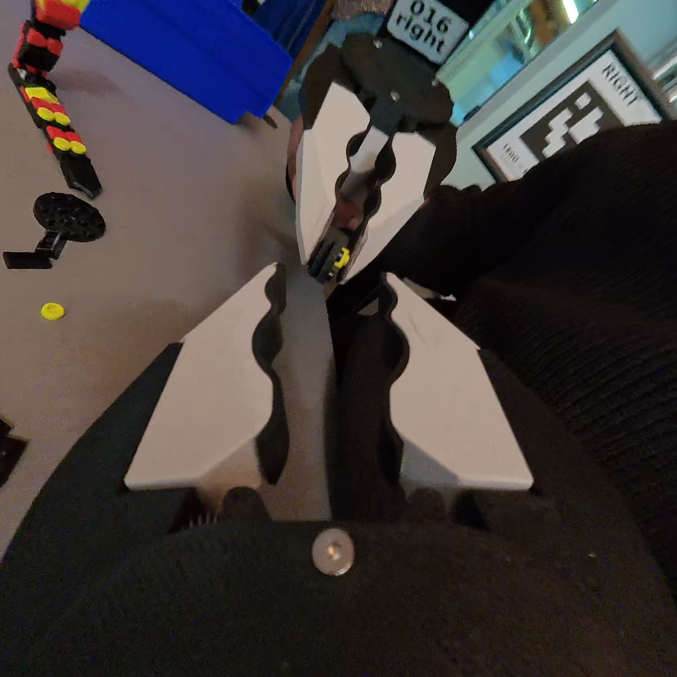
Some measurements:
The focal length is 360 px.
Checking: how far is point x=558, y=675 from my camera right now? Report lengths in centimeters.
4.4 centimetres
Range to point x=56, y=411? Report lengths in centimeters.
14.6 centimetres
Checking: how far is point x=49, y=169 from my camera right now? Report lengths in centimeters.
19.7 centimetres
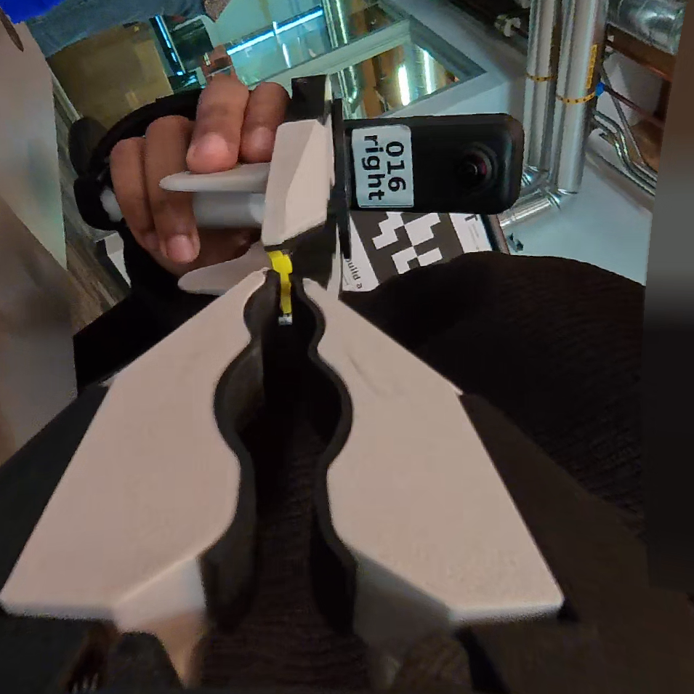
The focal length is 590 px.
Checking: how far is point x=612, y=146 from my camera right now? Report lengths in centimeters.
342.4 centimetres
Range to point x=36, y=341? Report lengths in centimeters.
27.2 centimetres
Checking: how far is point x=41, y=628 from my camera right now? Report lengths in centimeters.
6.0 centimetres
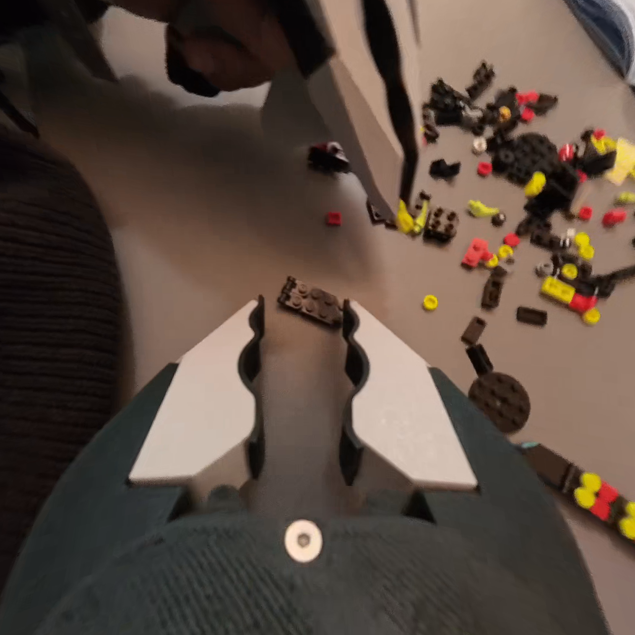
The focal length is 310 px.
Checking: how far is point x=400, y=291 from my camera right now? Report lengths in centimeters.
18.3 centimetres
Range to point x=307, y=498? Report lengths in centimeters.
15.0 centimetres
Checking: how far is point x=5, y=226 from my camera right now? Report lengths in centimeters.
12.1 centimetres
